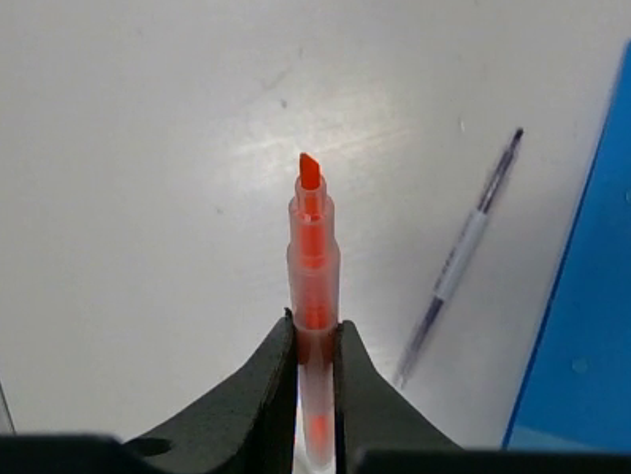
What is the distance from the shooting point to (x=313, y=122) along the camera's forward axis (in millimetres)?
321

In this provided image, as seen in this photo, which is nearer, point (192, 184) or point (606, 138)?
point (606, 138)

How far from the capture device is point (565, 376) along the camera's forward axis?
30.2 centimetres

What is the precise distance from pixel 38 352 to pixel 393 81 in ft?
0.81

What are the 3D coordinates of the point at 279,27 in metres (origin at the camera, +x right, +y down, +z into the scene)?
(-0.018, -0.106, 0.320)

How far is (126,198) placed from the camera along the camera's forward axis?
338 mm

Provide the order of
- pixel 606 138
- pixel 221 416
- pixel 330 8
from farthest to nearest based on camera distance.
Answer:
pixel 330 8 → pixel 606 138 → pixel 221 416

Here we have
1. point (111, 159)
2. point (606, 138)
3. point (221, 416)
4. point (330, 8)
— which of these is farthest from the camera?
point (111, 159)

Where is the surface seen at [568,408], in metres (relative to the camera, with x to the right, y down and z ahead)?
(0.127, 0.086, 0.302)

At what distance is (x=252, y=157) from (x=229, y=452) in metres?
0.27

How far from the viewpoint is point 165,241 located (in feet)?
1.11

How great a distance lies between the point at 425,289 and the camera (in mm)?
319

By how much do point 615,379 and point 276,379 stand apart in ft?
0.83

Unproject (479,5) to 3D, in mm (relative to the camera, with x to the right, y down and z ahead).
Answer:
(81, -114, 305)

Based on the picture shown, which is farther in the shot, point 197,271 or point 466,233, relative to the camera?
point 197,271

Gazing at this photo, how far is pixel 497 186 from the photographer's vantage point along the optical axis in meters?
0.31

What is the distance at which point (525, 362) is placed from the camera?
31.5 cm

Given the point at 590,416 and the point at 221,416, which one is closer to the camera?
the point at 221,416

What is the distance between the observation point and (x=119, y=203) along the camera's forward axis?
0.34 meters

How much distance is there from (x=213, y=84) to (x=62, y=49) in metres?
0.08

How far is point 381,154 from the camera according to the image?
31.8 centimetres

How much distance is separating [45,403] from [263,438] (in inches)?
12.53

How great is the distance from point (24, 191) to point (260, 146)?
0.13m
